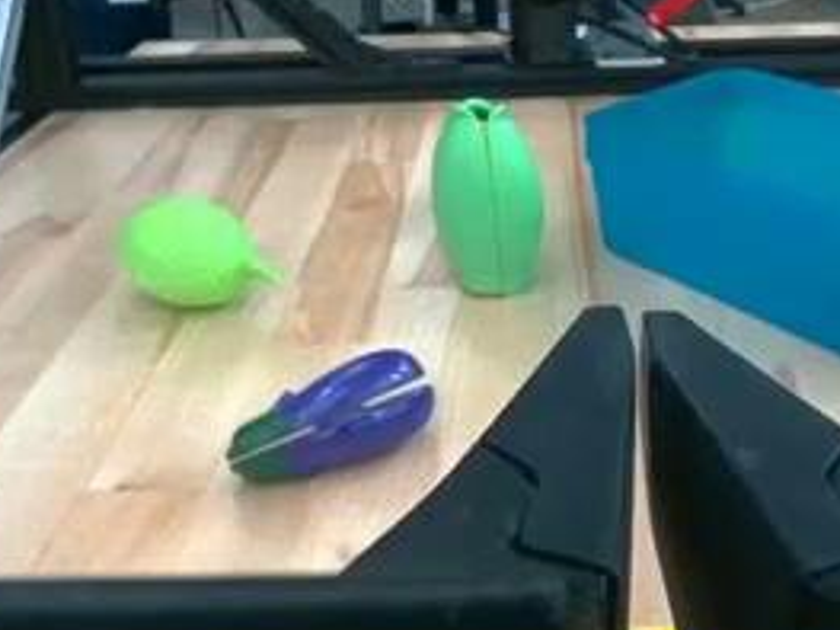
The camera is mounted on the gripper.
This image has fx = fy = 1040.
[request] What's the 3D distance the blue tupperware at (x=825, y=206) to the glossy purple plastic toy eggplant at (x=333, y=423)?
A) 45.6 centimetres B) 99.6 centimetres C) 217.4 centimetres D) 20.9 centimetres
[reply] D)
